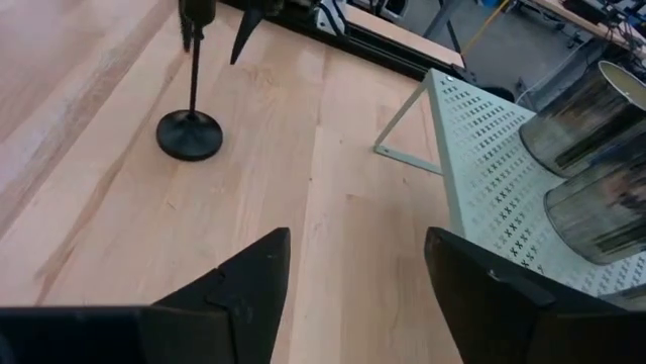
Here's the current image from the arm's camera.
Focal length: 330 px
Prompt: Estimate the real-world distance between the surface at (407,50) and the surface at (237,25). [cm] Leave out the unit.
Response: 31.0

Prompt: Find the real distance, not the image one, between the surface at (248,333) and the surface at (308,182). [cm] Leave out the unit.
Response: 32.3

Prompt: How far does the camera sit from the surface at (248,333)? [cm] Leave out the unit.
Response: 6.8

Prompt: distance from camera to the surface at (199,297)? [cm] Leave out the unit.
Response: 6.1

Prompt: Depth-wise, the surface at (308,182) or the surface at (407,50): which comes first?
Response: surface at (308,182)

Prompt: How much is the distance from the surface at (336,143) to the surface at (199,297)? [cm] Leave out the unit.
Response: 39.2

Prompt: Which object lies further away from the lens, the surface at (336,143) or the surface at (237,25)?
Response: surface at (237,25)

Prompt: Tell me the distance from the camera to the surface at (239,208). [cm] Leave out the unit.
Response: 34.0

